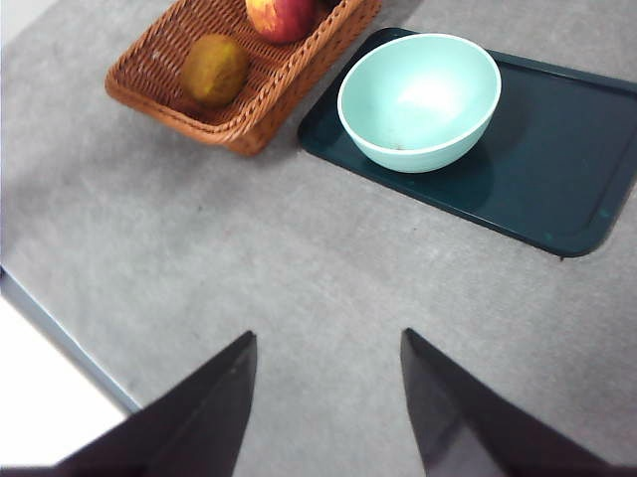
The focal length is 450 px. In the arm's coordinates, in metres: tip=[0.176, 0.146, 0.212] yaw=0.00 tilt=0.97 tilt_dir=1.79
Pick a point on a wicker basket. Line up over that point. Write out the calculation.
Wicker basket: at (239, 119)
Where the gripper would land: (417, 445)
Gap right in the picture ~ -0.110 m
Gap up in the picture ~ 0.236 m
Picture right, in the arm's axes = (cos(yaw), sin(yaw)) = (cos(0.00), sin(0.00)) = (1.000, 0.000)
Picture up, in the arm's axes = (-sin(yaw), cos(yaw)) = (0.000, 1.000)
Move = gap right * picture right + gap up * picture up = -0.110 * (1.000, 0.000) + 0.236 * (0.000, 1.000) = (-0.110, 0.236) m
Goal = tip + move = (0.176, 0.146) + (-0.110, 0.236) = (0.066, 0.382) m
Distance to move = sqrt((-0.110)**2 + 0.236**2) = 0.260 m
Already lined up (within 0.02 m)? 0.260 >= 0.02, so no
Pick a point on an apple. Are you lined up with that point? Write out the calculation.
Apple: at (282, 15)
Where the gripper would land: (417, 445)
Gap right in the picture ~ -0.081 m
Gap up in the picture ~ 0.370 m
Picture right, in the arm's axes = (cos(yaw), sin(yaw)) = (cos(0.00), sin(0.00)) = (1.000, 0.000)
Picture up, in the arm's axes = (-sin(yaw), cos(yaw)) = (0.000, 1.000)
Move = gap right * picture right + gap up * picture up = -0.081 * (1.000, 0.000) + 0.370 * (0.000, 1.000) = (-0.081, 0.370) m
Goal = tip + move = (0.176, 0.146) + (-0.081, 0.370) = (0.095, 0.516) m
Distance to move = sqrt((-0.081)**2 + 0.370**2) = 0.379 m
Lined up (within 0.02 m)? 0.379 >= 0.02, so no
